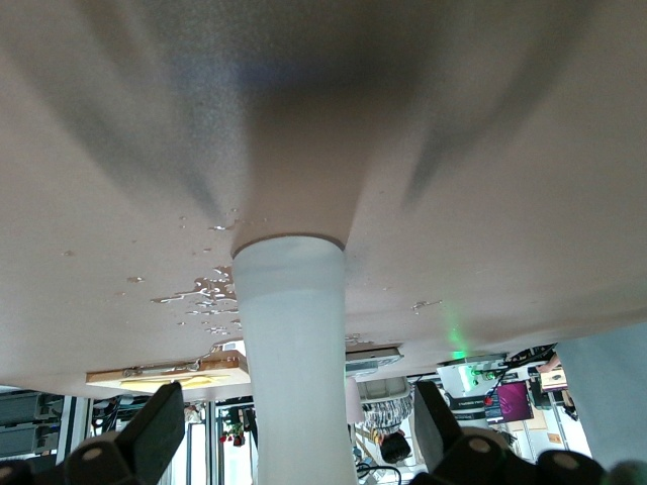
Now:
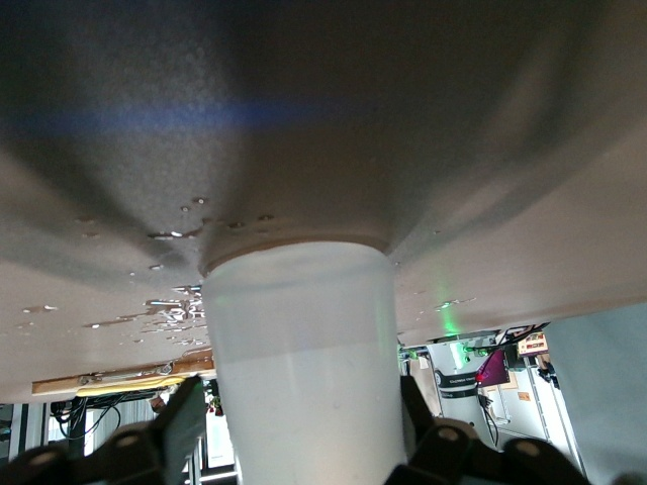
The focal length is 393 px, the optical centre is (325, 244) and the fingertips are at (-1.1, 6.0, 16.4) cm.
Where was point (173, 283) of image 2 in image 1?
[215, 264]
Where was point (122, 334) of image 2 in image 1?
[172, 314]
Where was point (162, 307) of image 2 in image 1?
[205, 286]
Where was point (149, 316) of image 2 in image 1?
[194, 295]
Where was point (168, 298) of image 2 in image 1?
[209, 277]
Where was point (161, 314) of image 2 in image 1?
[202, 294]
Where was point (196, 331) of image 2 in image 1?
[224, 317]
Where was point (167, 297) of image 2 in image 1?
[209, 276]
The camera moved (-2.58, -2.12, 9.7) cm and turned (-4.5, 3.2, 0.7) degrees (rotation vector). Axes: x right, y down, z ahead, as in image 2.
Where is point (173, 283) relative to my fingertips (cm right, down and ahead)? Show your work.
In image 1: (215, 264)
Lens distortion: small
Corrected for the turn = (215, 264) rotated by (4.5, -3.2, -0.7) degrees = (191, 235)
Parallax in y = 235 - 283 = -48 px
Pixels from centre = 235 - 244 = -9 px
Depth = (focal length * move down - pixels from centre * move ahead) / parallax = (393 * (-2.12) - (-9) * 9.7) / (-48) = (-833.16 - (-87.3)) / (-48) = -745.86 / (-48) = 15.5 cm
Right of the camera = (x - centre x) * depth / focal length = (173 - 325) * 15.5 / 393 = -6.0 cm
Down from the camera = (y - centre y) * depth / focal length = (283 - 244) * 15.5 / 393 = 1.5 cm
From the fingertips = (right, down, depth) - fingertips = (-6.0, 1.5, 15.5) - (-1.1, 6.0, 16.4) = (-4.9, -4.5, -0.9) cm
Between the fingers? no
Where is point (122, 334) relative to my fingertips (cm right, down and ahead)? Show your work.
In image 1: (172, 314)
Lens distortion: small
Corrected for the turn = (172, 314) rotated by (4.5, -3.2, -0.7) degrees = (149, 286)
Parallax in y = 286 - 334 = -48 px
Pixels from centre = 286 - 244 = 42 px
Depth = (focal length * move down - pixels from centre * move ahead) / parallax = (393 * (-2.12) - 42 * 9.7) / (-48) = (-833.16 - 407.4) / (-48) = -1240.56 / (-48) = 25.8 cm
Right of the camera: about -13.5 cm
Down from the camera: about 6.0 cm
From the fingertips = (right, down, depth) - fingertips = (-13.5, 6.0, 25.8) - (-1.1, 6.0, 16.4) = (-12.4, 0.0, 9.4) cm
Between the fingers? no
